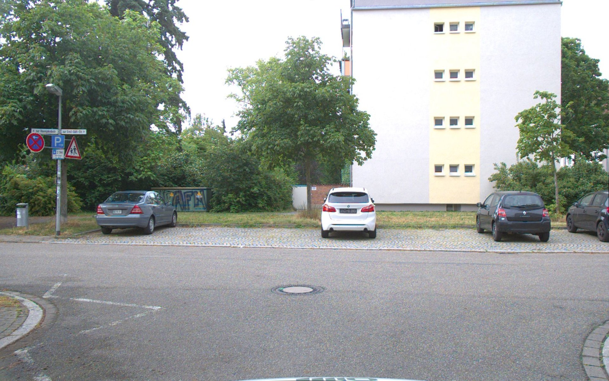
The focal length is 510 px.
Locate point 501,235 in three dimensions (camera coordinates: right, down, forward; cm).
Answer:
(592, 141, 1579)

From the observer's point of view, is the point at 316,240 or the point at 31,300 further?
the point at 316,240

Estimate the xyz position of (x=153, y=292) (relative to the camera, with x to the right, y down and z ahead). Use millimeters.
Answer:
(-2196, 1401, 7188)

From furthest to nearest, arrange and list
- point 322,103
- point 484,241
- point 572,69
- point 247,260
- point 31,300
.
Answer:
point 572,69
point 322,103
point 484,241
point 247,260
point 31,300

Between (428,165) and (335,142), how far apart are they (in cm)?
1331

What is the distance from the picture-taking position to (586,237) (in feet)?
53.6

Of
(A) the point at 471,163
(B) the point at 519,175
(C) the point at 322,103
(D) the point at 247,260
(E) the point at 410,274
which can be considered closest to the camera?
(E) the point at 410,274

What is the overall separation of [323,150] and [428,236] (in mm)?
7101

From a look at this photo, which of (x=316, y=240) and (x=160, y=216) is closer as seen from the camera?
(x=316, y=240)

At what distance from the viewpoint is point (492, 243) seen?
49.0 ft

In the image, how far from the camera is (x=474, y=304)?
6495 mm

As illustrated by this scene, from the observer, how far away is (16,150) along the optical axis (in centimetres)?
1920

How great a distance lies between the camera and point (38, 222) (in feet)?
70.3

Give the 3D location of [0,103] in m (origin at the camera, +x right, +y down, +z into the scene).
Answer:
(-9.76, -2.51, 16.16)

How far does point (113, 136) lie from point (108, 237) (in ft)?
14.4

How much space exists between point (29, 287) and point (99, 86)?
1264 cm

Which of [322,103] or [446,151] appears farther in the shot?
[446,151]

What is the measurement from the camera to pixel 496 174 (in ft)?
97.0

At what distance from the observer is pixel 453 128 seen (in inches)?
1232

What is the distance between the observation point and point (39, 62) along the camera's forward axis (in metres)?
16.5

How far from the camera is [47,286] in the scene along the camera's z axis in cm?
782

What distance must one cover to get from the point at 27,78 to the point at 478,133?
79.3 feet

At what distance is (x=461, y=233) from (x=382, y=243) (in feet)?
13.3
